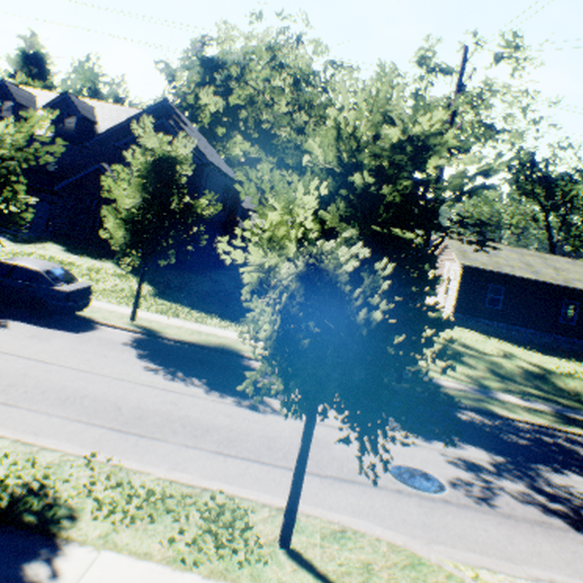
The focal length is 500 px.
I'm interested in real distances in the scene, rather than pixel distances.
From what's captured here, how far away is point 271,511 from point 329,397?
3.48 meters

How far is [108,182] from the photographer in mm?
16688

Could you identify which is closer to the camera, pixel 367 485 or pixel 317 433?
pixel 367 485

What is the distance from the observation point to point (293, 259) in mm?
5846

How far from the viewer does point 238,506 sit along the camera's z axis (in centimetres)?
793

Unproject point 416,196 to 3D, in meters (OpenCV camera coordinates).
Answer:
(1.53, -1.19, 6.07)

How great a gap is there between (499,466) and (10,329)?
1343 cm

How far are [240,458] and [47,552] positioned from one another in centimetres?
412

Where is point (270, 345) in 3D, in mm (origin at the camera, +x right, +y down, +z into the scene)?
(-235, 570, 5721)

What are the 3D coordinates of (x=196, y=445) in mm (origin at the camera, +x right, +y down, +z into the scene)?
(-1795, 2852, 9948)

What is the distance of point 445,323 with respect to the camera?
582 cm

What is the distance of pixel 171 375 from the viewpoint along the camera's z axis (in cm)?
1373

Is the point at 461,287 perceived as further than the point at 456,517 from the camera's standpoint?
Yes

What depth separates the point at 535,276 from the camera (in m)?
33.8

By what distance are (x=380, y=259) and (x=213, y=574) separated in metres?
4.22

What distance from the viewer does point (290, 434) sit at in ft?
37.7

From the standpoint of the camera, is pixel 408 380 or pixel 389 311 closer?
pixel 389 311

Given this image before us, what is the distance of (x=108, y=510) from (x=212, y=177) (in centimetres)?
2753

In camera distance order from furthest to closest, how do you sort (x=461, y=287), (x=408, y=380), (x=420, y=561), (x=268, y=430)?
(x=461, y=287), (x=408, y=380), (x=268, y=430), (x=420, y=561)

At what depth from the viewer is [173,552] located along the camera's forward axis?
21.8 feet

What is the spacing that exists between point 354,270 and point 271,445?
6.01 metres

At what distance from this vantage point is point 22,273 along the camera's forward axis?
53.8ft

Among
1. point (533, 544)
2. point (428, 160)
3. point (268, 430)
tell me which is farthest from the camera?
point (268, 430)
